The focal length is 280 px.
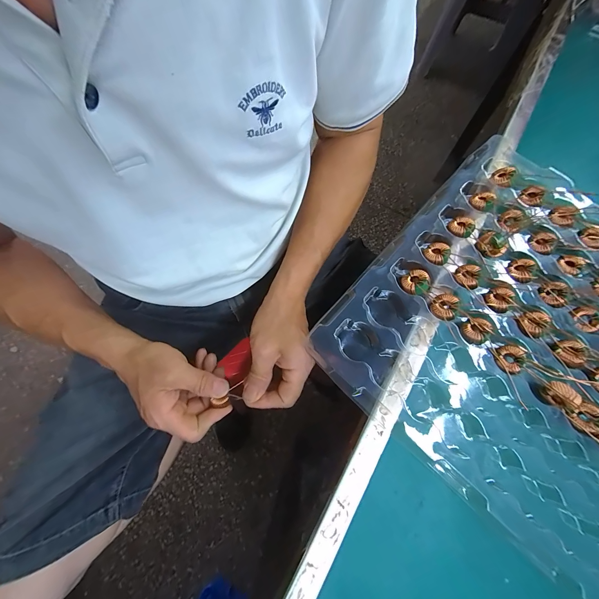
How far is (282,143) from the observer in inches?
8.82

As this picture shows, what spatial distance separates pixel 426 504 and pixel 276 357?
0.169 meters

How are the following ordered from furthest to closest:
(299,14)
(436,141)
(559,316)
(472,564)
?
(436,141) → (559,316) → (472,564) → (299,14)

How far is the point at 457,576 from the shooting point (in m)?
0.193

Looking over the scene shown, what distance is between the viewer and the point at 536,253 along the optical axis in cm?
24.7

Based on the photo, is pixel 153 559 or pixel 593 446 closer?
pixel 593 446

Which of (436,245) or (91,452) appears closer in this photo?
(436,245)

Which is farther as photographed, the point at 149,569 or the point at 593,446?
the point at 149,569

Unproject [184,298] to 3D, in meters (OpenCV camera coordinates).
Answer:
(-0.129, -0.002, 0.310)

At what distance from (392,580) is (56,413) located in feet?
1.301

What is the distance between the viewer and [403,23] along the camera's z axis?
225mm

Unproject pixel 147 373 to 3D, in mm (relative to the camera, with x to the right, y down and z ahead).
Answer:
(-147, 72, 268)

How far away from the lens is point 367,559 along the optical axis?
0.197 metres

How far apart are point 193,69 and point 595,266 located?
34.9 cm

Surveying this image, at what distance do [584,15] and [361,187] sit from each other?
375mm

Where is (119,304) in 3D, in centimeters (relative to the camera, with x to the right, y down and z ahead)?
(-23.8, 0.7, 36.4)

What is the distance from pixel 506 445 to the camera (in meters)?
0.203

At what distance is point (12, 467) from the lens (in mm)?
825

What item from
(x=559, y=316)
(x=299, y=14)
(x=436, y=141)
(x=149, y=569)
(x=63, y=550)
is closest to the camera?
(x=299, y=14)

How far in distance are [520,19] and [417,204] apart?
0.731 meters

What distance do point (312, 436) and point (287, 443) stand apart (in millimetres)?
80

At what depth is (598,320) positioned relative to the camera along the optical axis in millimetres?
227

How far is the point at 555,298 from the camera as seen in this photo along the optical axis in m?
0.232
